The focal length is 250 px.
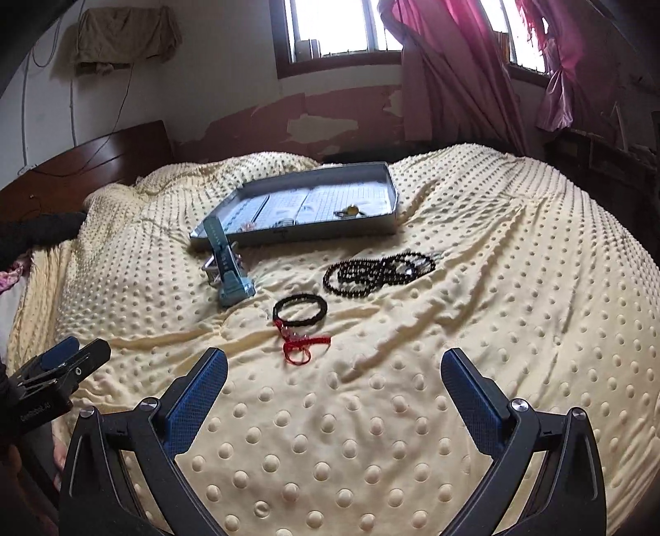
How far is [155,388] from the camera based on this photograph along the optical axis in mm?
163

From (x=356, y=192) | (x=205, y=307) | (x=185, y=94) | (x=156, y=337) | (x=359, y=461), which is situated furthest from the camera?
(x=185, y=94)

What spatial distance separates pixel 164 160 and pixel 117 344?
158.1 centimetres

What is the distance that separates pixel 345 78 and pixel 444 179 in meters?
0.956

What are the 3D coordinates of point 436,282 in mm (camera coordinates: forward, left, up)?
(235, -103, -4)

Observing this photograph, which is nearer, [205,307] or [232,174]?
[205,307]

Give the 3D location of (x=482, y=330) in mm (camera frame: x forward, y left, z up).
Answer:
(189, -130, -45)

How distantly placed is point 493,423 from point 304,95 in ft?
4.635

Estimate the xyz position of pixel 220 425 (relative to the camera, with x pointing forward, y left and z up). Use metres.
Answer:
(0.136, 0.074, -0.097)

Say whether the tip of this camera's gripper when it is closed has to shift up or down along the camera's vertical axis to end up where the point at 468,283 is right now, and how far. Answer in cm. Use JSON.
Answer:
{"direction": "up", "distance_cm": 3.2}

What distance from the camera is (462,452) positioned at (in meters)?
0.114

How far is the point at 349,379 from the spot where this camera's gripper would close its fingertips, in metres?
0.049

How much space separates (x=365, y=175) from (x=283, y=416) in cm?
48.8

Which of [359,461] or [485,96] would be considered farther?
[485,96]

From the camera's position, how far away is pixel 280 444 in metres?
0.127

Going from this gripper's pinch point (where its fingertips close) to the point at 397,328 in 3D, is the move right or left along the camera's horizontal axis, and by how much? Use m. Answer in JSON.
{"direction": "right", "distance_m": 0.052}

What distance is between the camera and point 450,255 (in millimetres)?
270

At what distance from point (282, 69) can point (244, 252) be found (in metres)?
1.225

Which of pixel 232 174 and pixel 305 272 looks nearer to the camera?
pixel 305 272

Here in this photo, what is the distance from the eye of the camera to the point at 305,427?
0.136 m

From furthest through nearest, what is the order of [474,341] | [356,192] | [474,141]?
1. [474,141]
2. [356,192]
3. [474,341]

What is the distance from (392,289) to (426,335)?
61mm

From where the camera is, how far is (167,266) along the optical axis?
326 millimetres

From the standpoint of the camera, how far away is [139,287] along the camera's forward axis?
0.281m

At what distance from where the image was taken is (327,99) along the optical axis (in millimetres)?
1048

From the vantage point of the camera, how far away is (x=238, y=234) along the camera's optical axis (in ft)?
1.184

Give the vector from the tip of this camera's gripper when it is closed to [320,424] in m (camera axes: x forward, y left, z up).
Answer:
(0.009, 0.008, -0.054)
